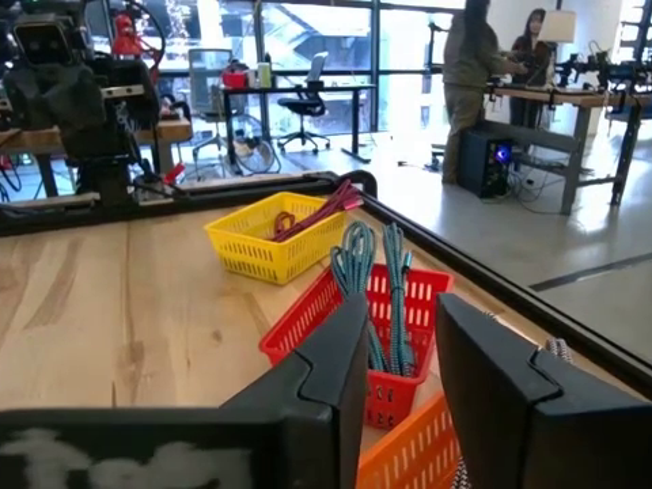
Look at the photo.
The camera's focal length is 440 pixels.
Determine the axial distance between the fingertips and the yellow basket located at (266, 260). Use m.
approx. 0.34m
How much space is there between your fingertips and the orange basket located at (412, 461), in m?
approx. 0.15m
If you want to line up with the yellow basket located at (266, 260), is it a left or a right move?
left
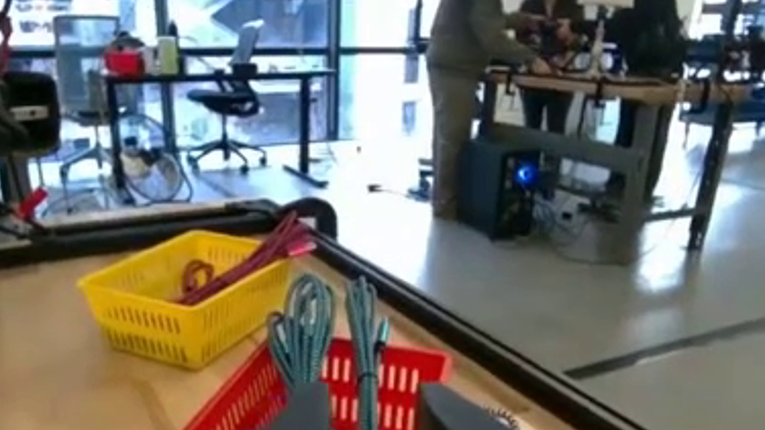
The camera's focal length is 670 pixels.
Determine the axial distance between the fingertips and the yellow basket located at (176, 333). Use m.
approx. 0.34m
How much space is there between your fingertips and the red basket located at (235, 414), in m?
approx. 0.25m
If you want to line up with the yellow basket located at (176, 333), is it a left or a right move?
left
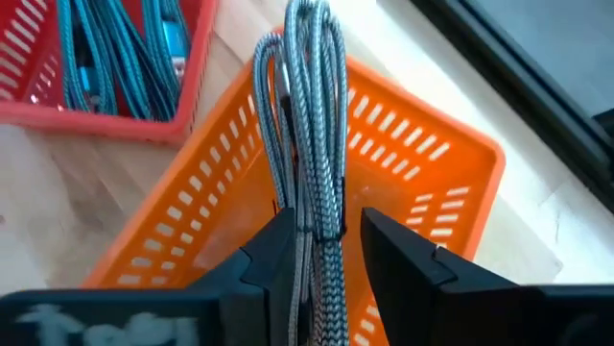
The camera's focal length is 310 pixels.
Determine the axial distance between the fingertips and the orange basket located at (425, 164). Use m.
approx. 0.05m
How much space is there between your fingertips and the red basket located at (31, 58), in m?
approx. 0.18m
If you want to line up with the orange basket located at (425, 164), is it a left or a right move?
right
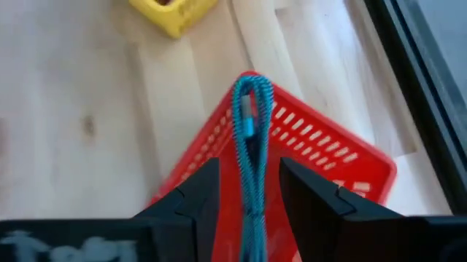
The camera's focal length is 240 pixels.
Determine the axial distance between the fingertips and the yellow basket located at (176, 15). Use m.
approx. 0.09m
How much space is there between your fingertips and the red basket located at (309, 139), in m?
approx. 0.08m
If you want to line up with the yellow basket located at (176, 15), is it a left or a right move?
left
